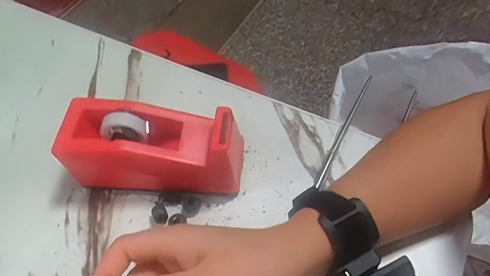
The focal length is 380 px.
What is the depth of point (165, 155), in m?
0.309
